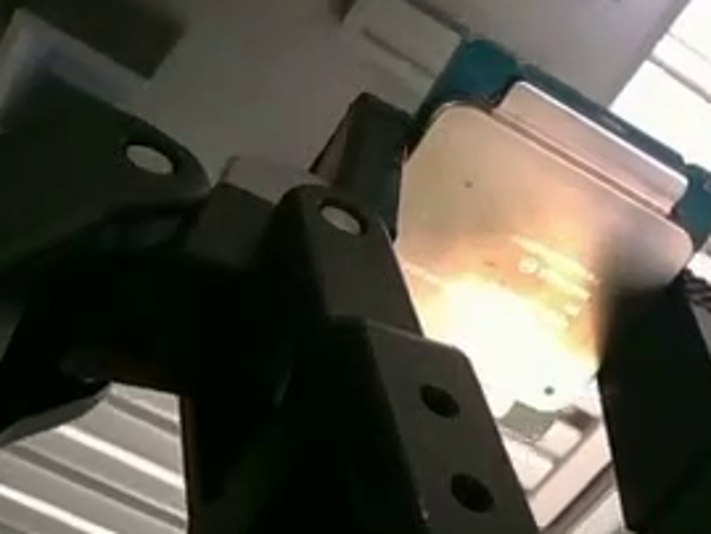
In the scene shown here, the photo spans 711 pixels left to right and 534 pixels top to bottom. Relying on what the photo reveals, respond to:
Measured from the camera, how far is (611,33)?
27.3 centimetres

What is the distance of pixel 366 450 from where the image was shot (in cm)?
8.1

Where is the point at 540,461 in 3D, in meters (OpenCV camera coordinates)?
(0.065, 0.069, 0.363)

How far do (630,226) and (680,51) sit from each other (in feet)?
0.540

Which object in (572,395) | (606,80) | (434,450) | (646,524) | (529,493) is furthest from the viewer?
(529,493)

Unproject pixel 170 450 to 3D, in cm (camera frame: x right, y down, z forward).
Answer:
(-6.4, 6.4, 37.7)

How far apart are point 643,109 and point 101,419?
8.30 inches

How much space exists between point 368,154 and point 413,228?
0.012 metres

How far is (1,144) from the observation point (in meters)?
0.102

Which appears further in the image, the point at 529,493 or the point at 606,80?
the point at 529,493

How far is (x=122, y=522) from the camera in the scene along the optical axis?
397 millimetres

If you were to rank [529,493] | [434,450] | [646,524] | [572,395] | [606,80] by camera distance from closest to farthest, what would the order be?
[434,450], [646,524], [572,395], [606,80], [529,493]

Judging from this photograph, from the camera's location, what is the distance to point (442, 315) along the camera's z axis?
146mm

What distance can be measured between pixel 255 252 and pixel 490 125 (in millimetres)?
38

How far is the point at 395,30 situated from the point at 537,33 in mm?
39

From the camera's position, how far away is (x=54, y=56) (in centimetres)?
25.7

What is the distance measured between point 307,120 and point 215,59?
0.030 meters

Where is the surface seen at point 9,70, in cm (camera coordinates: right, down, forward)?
(-8.0, -4.6, 25.6)

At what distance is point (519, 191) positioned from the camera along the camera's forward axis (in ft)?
0.444

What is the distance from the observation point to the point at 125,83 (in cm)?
25.5

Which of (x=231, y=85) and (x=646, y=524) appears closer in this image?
(x=646, y=524)

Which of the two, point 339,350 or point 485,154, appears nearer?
point 339,350

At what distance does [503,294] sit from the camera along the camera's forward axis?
14.3 centimetres
